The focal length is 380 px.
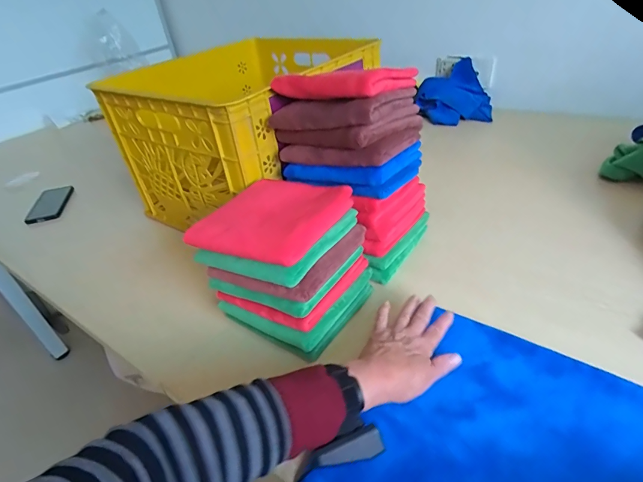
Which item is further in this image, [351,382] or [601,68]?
[601,68]

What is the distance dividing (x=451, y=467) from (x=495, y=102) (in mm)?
1245

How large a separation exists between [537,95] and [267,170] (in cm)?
105.6

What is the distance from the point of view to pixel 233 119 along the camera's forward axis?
1.841ft

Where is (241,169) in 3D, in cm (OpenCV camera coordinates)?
(-12.5, -11.2, 60.1)

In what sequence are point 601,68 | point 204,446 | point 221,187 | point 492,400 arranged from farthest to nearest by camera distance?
point 601,68
point 221,187
point 492,400
point 204,446

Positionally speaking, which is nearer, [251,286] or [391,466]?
[391,466]

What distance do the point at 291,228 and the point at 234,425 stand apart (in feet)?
0.739

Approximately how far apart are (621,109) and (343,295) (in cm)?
112.5

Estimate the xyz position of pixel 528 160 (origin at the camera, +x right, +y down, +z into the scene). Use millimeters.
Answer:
(528, -205, 977)

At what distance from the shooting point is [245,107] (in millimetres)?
571

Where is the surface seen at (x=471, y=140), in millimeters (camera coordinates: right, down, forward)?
(426, -286, 1092)

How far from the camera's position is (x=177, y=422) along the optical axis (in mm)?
297

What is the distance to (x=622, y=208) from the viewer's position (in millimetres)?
752

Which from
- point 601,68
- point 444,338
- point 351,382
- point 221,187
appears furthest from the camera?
point 601,68

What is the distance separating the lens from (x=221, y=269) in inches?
19.90

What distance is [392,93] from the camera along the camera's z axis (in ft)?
1.784

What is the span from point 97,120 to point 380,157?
5.926 feet

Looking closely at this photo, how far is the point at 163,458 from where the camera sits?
0.282 m

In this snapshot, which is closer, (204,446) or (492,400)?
(204,446)

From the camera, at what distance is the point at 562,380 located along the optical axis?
444 millimetres

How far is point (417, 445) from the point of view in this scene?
15.67 inches

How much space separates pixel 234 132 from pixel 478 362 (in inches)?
18.05
